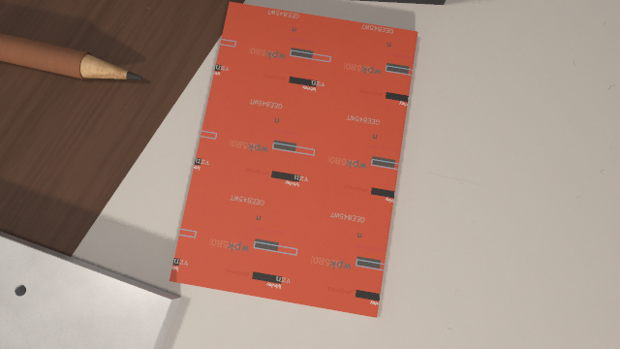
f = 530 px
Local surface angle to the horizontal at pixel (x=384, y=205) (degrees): 0 degrees
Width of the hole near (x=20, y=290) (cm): 0.7 centimetres
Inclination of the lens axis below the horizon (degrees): 80 degrees
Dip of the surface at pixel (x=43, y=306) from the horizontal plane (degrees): 0 degrees
